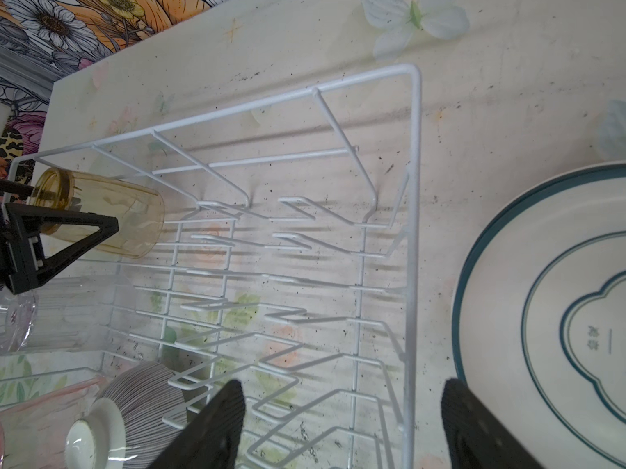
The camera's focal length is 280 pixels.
Lateral shift needed to align the end effector with the amber tumbler at pixel <127, 215> (mm)? -> left: 234
How far is the amber tumbler at pixel <127, 215> in front of your fingers, counting only the gripper's forward direction (mm)? -> 223
you're the gripper. is the upturned striped bowl at pixel <140, 402> less than 100 mm from your fingertips? Answer yes or no. -> No.
